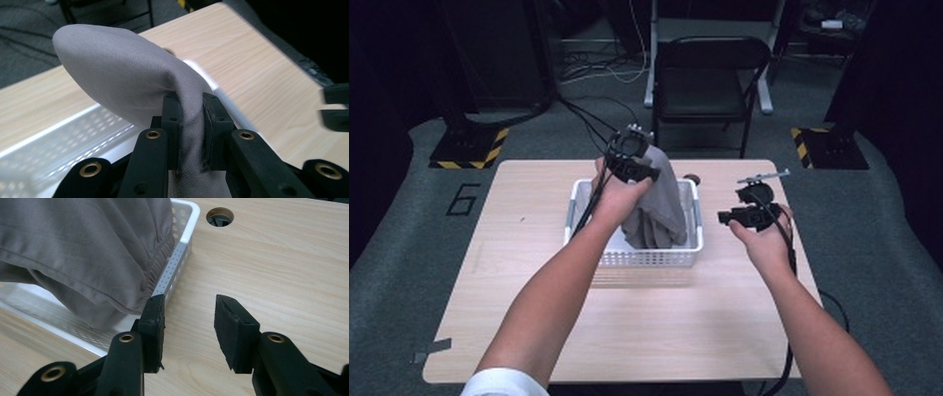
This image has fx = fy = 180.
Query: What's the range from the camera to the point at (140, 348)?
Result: 0.064 m.
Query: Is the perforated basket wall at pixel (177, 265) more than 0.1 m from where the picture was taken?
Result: Yes.
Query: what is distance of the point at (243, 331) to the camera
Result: 0.072 m.
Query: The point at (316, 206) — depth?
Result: 0.310 m.
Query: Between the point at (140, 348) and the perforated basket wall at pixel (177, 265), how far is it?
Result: 0.142 m.
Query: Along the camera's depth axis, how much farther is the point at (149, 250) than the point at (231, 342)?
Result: 0.155 m.
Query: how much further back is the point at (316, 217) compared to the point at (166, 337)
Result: 0.054 m.
